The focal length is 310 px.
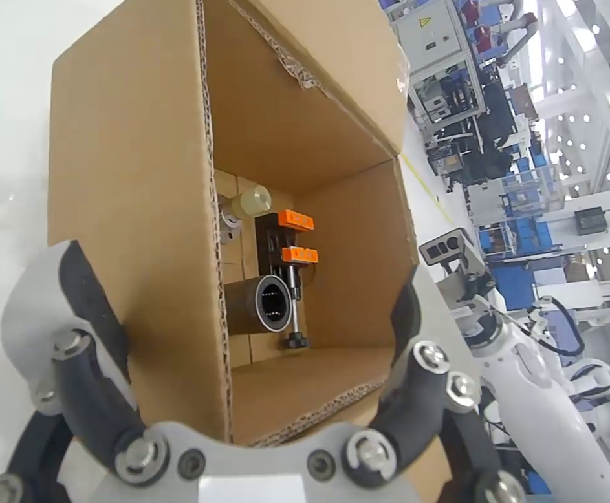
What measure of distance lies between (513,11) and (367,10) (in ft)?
17.53

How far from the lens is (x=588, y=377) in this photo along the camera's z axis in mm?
2450

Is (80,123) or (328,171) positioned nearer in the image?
(80,123)

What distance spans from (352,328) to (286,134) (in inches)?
9.87

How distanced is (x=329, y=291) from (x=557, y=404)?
0.31m

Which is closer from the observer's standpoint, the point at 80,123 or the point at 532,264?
the point at 80,123

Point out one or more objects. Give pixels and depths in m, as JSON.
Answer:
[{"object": "orange-and-black clamp", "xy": [292, 236], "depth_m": 0.405}, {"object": "black cylinder", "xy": [257, 303], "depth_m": 0.266}]

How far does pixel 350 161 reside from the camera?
0.39 metres

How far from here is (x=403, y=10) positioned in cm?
470.9

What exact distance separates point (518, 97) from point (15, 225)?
7169mm

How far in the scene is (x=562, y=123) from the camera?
607.0 centimetres

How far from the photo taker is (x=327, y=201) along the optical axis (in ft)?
1.45

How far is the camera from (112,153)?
15.4cm

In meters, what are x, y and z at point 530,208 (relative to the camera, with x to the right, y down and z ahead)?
(4.389, -0.837, 6.457)

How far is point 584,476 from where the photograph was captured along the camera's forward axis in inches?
14.50

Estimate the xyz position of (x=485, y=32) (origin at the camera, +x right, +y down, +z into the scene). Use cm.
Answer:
(226.3, -273.5, 395.4)

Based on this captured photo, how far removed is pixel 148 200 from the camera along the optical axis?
0.460 ft

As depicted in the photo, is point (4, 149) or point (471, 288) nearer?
point (4, 149)
